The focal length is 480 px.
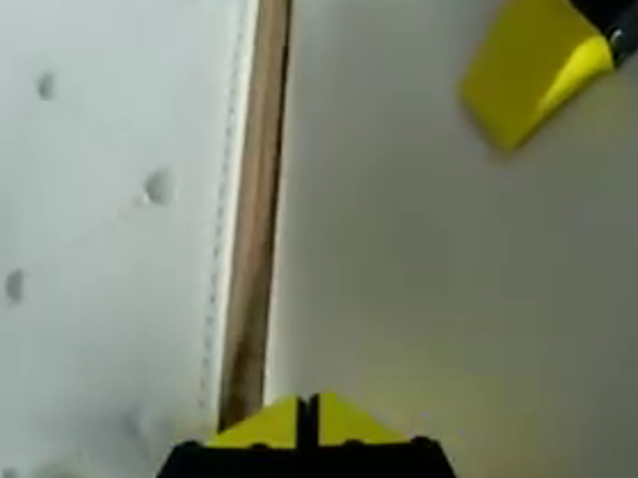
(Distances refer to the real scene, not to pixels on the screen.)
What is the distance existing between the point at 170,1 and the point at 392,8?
2.68 inches

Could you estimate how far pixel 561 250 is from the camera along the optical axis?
111 mm

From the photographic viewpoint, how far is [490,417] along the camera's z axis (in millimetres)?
114

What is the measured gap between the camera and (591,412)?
99 millimetres

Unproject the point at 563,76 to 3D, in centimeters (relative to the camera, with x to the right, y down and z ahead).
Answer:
(5.8, -3.7, 10.0)

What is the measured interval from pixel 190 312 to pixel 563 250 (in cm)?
9.0

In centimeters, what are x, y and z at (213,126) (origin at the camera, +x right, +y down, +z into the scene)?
(-2.4, -2.5, 10.7)

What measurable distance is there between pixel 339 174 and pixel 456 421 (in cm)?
7.6

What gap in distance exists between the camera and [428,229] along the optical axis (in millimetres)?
129

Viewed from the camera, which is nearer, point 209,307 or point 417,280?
point 209,307

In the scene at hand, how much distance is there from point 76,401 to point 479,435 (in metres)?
0.102

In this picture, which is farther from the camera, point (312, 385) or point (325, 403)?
point (312, 385)

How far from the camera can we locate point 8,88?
4.39 inches

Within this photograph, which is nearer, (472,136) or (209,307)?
(209,307)

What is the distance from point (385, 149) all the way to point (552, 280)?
0.191 ft

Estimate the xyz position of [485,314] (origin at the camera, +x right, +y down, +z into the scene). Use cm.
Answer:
(4.3, 2.0, 12.0)

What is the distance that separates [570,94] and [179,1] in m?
0.103

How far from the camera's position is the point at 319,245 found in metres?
0.136

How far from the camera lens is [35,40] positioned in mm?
111

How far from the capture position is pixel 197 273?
10.4 cm

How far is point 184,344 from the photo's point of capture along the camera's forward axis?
0.344ft
